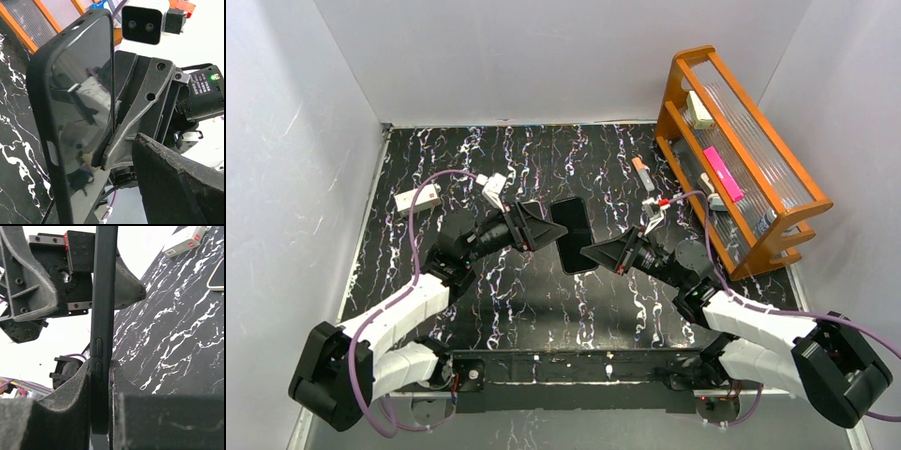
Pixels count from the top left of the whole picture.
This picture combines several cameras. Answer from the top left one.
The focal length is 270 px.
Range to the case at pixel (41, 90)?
Around 10.9 centimeters
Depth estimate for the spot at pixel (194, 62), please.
Around 73.3 centimeters
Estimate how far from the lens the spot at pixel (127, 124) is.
Around 22.0 centimeters
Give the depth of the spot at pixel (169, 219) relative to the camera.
Around 10.2 centimeters
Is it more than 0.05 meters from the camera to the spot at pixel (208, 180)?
Yes
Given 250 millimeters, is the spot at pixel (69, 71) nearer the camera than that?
Yes
